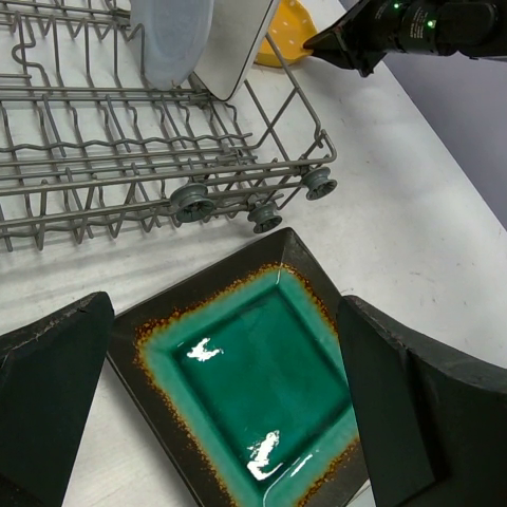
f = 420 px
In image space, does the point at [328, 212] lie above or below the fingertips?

above

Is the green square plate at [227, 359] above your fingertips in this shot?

no

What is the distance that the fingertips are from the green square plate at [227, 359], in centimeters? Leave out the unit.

19.2

